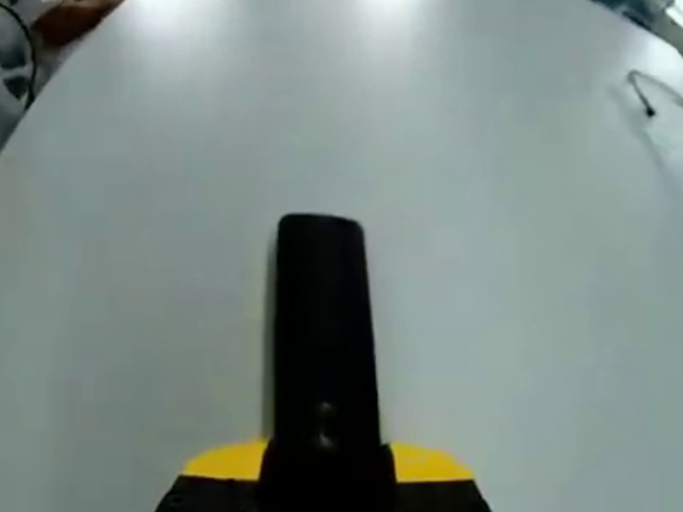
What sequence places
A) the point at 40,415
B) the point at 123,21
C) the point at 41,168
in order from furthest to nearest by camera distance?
1. the point at 123,21
2. the point at 41,168
3. the point at 40,415

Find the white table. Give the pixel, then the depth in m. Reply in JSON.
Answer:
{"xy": [494, 156], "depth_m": 0.198}

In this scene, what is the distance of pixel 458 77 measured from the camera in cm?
23.8

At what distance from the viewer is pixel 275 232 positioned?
164 mm

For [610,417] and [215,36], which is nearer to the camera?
[610,417]

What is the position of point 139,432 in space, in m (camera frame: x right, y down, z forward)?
(-0.081, 0.071, 0.117)

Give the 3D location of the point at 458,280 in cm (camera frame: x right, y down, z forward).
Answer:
(5.3, 1.1, 15.7)

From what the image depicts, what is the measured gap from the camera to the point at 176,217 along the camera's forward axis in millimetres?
166

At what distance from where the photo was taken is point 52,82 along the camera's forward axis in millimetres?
238

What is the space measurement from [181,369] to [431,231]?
0.13 meters

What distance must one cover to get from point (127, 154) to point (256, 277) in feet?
0.40

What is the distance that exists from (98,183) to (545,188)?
0.870ft

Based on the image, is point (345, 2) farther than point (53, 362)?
Yes

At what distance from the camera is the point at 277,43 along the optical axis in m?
0.25

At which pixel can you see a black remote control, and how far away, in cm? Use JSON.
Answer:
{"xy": [323, 367], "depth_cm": 11.6}

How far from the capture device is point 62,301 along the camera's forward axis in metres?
0.14

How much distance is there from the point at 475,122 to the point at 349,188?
10.5cm

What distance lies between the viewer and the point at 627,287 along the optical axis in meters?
0.16

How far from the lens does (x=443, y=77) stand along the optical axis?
9.26 inches
